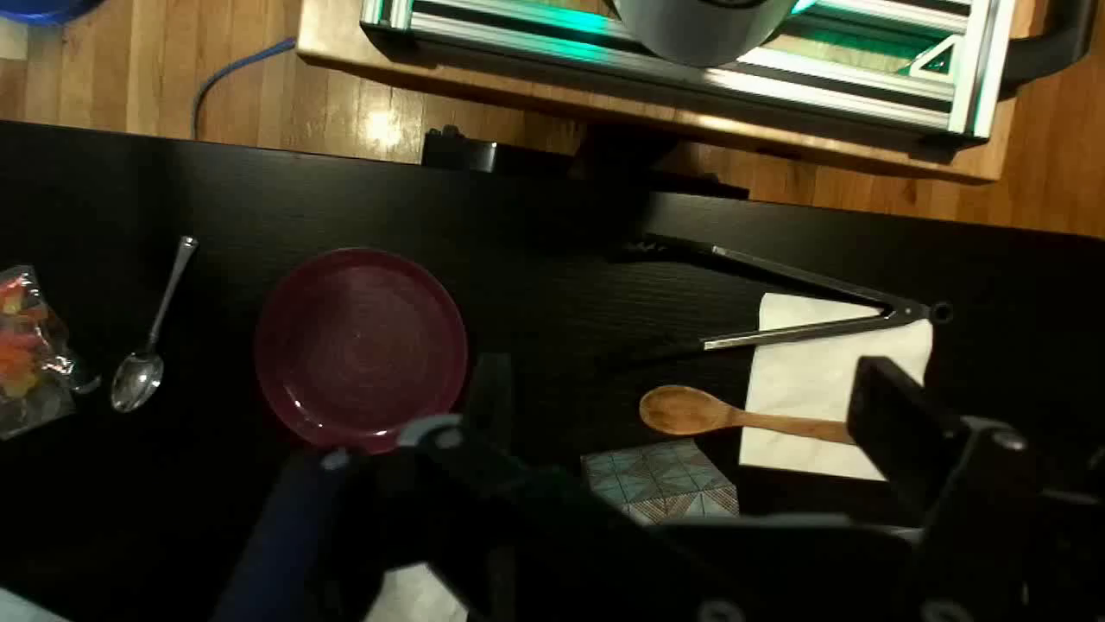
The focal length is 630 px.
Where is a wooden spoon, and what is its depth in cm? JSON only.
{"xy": [691, 409], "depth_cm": 59.3}
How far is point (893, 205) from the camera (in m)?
1.43
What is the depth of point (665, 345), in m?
0.59
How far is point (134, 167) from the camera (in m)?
0.57
